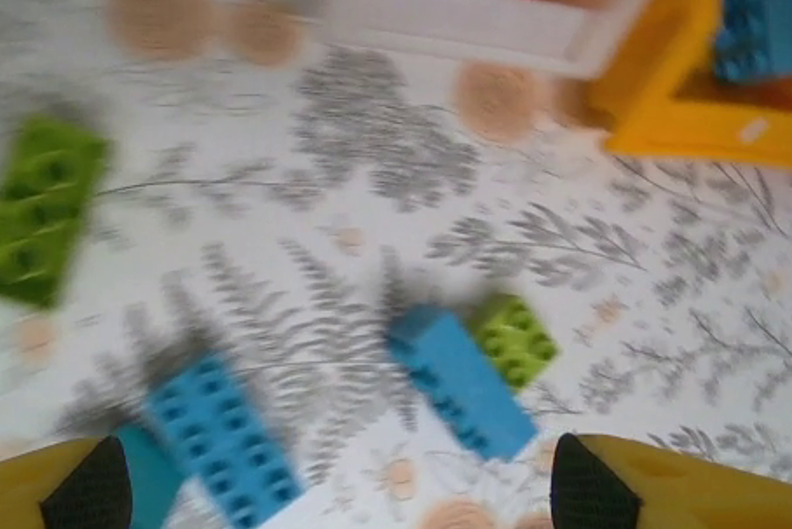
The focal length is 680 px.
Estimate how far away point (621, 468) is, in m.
0.077
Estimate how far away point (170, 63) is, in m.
0.264
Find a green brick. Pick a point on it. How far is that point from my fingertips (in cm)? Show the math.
Where the fingertips would meet: at (339, 468), depth ≈ 9.4 cm
Green brick: at (35, 222), depth ≈ 23.0 cm
Forward = object depth − fingertip depth = 23.0 − 9.4 = 13.6 cm
Right of the fingertips ≈ -10.1 cm
Down from the fingertips ≈ -3.3 cm
Straight-line distance = √(forward² + right² + down²) = √(13.6² + (-10.1)² + (-3.3)²) = 17.3 cm
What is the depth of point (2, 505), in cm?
7.1
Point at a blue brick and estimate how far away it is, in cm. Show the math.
Pixel: (213, 432)
Edge pixels: (177, 377), (271, 516)
Span in the image = √((271 − 177)² + (516 − 377)²) = 168 px
Actual span ≈ 6.2 cm
Depth = focal length × actual span ÷ span in the image = 680 × 6.2 ÷ 168 = 25.1 cm
